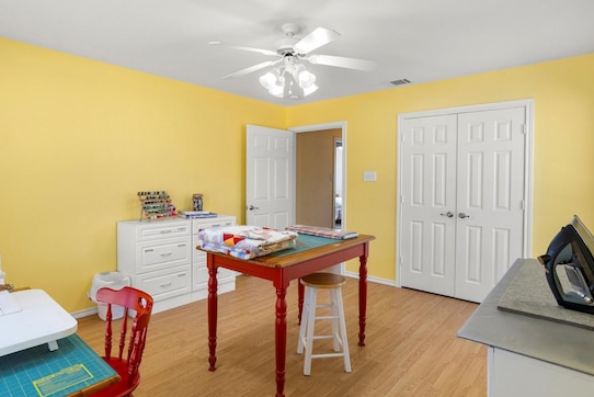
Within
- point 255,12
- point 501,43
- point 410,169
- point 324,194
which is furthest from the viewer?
point 324,194

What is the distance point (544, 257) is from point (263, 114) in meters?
4.23

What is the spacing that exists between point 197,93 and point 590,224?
168 inches

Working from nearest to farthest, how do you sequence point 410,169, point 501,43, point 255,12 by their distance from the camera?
point 255,12
point 501,43
point 410,169

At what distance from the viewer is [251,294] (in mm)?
4072

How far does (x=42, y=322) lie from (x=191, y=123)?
3205mm

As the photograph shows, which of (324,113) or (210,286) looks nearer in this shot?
(210,286)

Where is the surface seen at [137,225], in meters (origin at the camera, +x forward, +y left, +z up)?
(3.33, 1.55, -0.26)

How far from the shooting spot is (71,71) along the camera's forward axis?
3.11 m

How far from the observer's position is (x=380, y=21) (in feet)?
8.07

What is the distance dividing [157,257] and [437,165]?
3.21 metres

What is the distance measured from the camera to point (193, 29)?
2568 millimetres

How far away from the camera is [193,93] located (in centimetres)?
413

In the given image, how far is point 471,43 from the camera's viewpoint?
2.89 meters

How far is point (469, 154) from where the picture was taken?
3.80m

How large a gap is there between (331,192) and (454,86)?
11.3ft

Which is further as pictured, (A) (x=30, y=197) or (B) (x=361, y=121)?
(B) (x=361, y=121)

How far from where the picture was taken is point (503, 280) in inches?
63.8

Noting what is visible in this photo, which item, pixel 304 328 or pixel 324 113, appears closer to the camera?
pixel 304 328

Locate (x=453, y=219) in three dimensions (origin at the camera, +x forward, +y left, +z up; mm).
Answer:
(3950, -1743, -234)

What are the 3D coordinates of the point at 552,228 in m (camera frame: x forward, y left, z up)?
(3.43, -2.45, -0.28)

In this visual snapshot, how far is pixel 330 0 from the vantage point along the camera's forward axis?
2152 mm

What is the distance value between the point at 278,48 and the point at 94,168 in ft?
7.15
